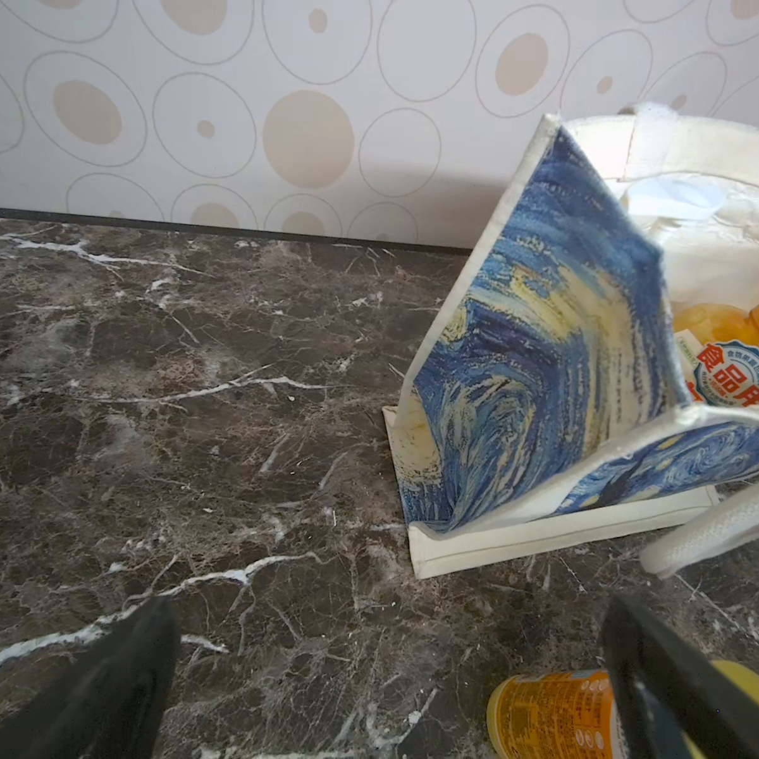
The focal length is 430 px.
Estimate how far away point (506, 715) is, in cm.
28.2
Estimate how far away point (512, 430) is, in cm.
25.3
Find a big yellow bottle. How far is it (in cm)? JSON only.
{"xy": [552, 718], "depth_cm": 23.7}
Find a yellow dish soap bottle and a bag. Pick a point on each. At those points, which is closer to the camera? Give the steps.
Yellow dish soap bottle: pixel (733, 343), depth ≈ 29.7 cm
Bag: pixel (556, 444), depth ≈ 20.3 cm
Depths: 20.3 < 29.7
Closer to the camera: bag
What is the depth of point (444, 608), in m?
0.346
